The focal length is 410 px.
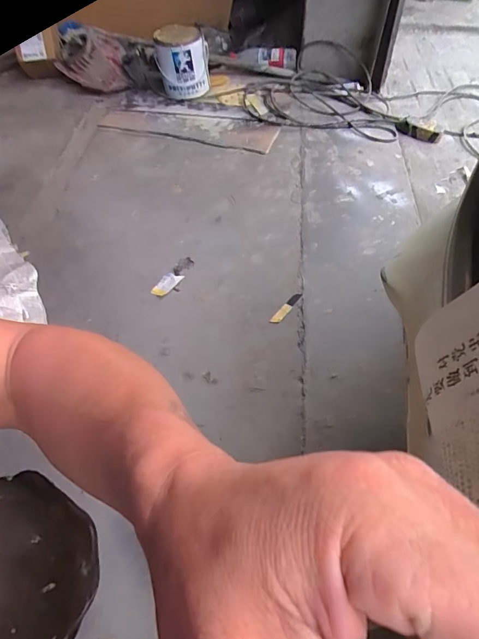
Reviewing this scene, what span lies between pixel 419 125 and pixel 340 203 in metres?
0.46

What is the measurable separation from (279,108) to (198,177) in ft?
1.12

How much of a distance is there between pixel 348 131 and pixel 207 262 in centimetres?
64.2

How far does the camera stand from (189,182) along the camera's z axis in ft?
3.44

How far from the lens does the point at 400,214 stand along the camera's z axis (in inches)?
39.29

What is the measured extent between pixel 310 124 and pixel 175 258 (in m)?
0.63

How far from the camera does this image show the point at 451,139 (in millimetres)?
1244

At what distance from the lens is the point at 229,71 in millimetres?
1286

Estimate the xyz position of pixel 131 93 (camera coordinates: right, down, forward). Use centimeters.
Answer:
(-31.7, -66.5, 122.0)

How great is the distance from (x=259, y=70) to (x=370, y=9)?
38.8 centimetres

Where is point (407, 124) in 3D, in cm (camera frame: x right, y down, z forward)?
(49.6, -57.5, 122.7)

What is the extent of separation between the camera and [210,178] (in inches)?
40.97

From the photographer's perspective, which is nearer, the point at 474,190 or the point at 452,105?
the point at 474,190

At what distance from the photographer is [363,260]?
2.934 feet

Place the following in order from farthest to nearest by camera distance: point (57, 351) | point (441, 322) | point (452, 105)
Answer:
point (452, 105) > point (441, 322) > point (57, 351)

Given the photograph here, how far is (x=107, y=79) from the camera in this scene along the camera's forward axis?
4.079ft

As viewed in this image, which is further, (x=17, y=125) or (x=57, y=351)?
(x=17, y=125)

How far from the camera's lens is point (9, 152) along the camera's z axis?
1137 mm

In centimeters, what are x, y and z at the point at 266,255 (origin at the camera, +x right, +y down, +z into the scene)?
(5.9, -13.9, 90.0)

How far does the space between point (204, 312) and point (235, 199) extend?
314mm

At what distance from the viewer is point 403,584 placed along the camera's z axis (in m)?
0.08

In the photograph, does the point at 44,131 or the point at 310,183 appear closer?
the point at 310,183

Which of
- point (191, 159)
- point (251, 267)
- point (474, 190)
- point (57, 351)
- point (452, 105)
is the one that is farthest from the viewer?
point (452, 105)
